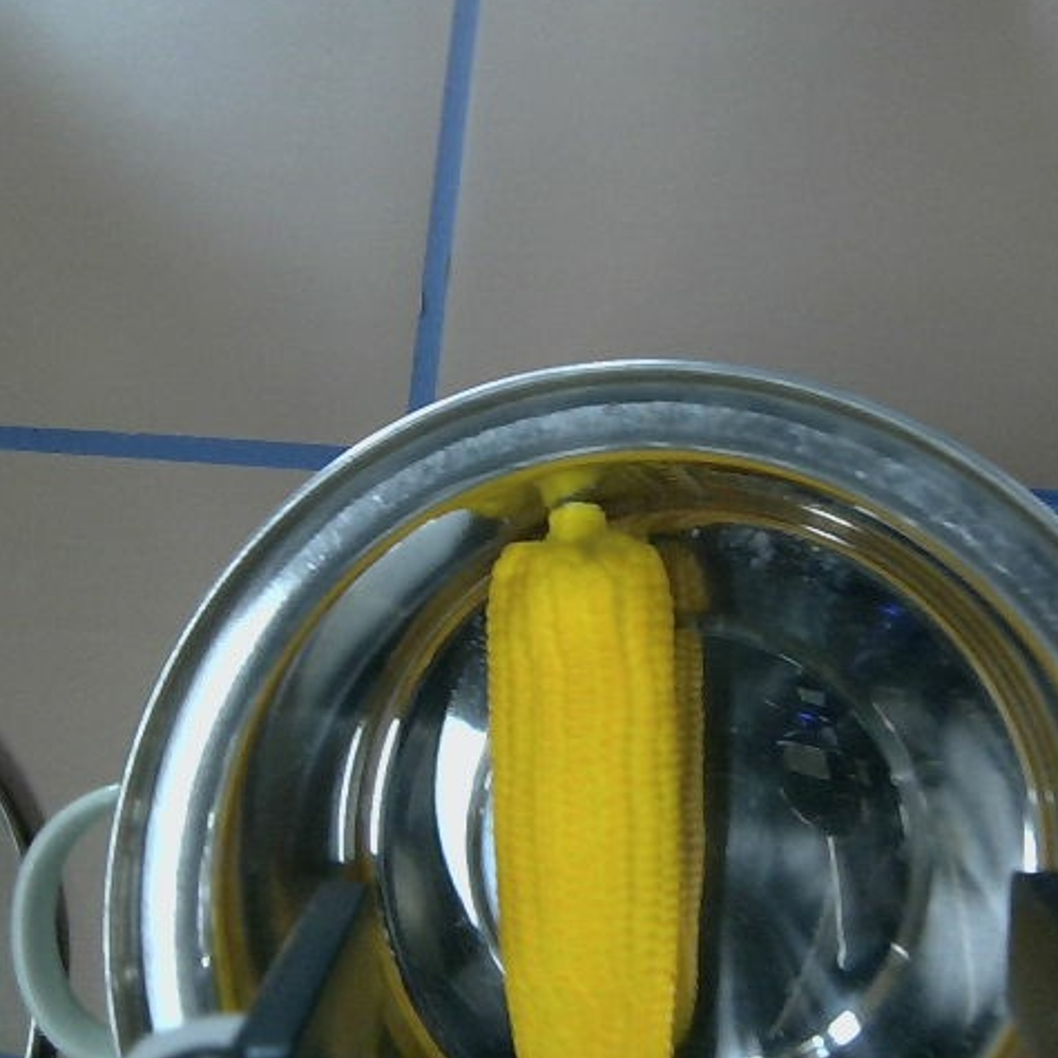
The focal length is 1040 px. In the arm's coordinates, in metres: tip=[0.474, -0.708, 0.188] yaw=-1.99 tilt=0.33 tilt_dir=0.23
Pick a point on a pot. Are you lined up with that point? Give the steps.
Pot: at (949, 708)
Where the gripper would land: (758, 802)
Error right in the image: about 0.053 m
Error up in the image: about 0.027 m
Image right, in the arm's axes = (cos(yaw), sin(yaw)) = (cos(-1.99), sin(-1.99)) = (-0.407, -0.913)
Image up, in the arm's axes = (-sin(yaw), cos(yaw)) = (0.913, -0.407)
Move = error right * image right + error up * image up = 0.053 * (-0.407, -0.913) + 0.027 * (0.913, -0.407) = (0.003, -0.059) m
New position = tip + move = (0.474, -0.708) + (0.003, -0.059) = (0.477, -0.767) m
Length of the move = sqrt(0.003^2 + (-0.059)^2) = 0.059 m
Lined up (within 0.02 m)? 0.059 >= 0.02, so no
